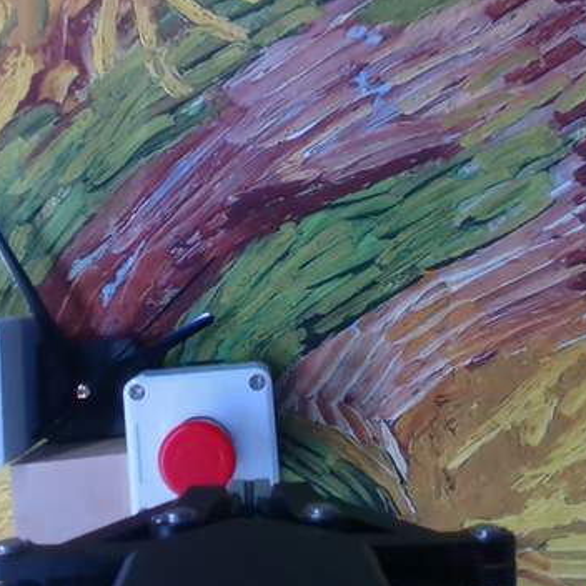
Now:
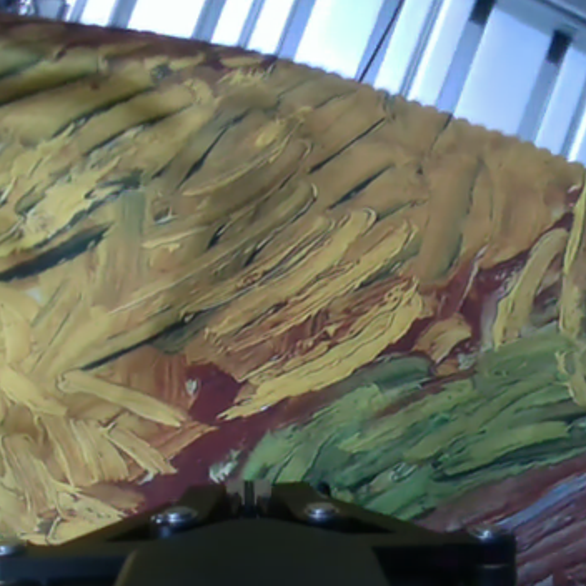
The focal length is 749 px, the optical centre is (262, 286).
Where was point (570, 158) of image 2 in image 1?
out of view
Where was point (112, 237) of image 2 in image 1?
out of view
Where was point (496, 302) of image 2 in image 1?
[89, 40]
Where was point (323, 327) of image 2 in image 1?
out of view
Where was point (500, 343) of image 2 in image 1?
[103, 72]
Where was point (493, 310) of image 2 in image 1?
[89, 47]
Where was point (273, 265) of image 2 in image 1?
out of view
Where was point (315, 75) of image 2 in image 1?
out of view
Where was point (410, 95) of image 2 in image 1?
out of view
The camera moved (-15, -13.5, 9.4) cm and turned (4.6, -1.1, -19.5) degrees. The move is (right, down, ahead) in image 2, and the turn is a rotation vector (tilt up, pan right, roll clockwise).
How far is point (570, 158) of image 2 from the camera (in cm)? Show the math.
Match in image 1: out of view, so can't triangulate
Depth by eye: about 35.2 cm
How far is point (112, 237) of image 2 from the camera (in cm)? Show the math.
Match in image 1: out of view, so can't triangulate
Depth by eye: about 34.2 cm
